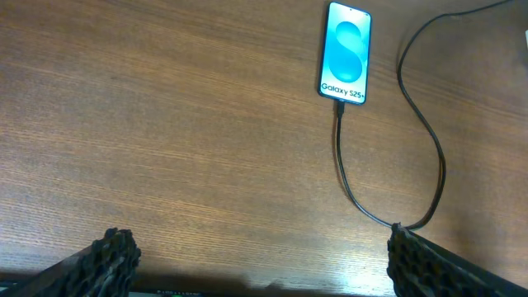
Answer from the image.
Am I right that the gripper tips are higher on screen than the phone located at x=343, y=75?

No

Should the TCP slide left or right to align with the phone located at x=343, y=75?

Right

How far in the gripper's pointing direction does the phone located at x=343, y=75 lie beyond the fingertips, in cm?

33.3 centimetres

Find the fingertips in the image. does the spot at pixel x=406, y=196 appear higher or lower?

Higher

